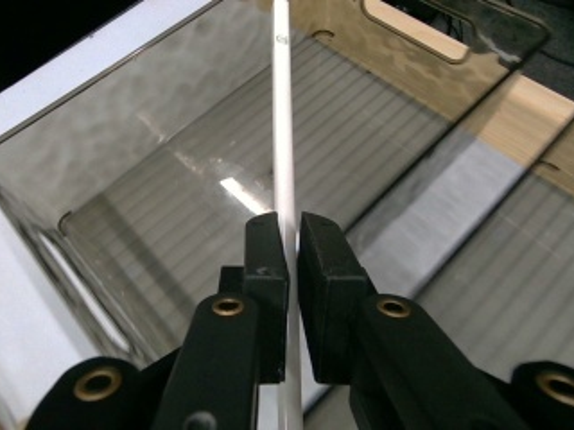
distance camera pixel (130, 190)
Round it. 25 cm.
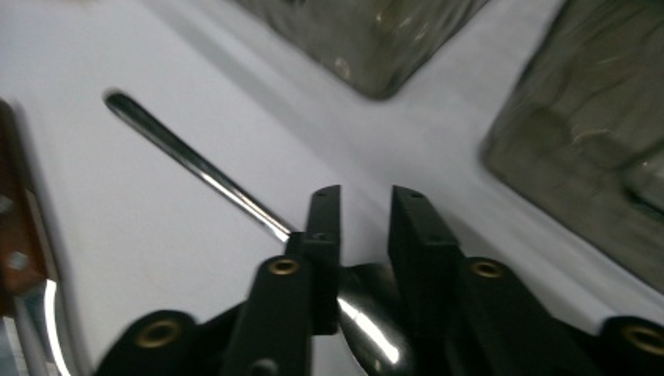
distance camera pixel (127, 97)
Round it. 16 cm.
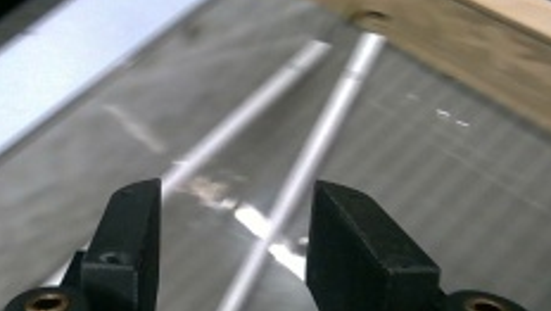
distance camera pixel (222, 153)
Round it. 25 cm.
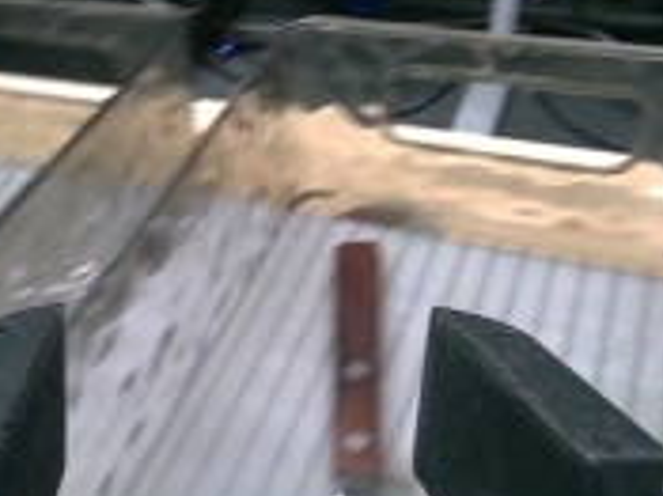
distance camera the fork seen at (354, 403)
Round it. 26 cm.
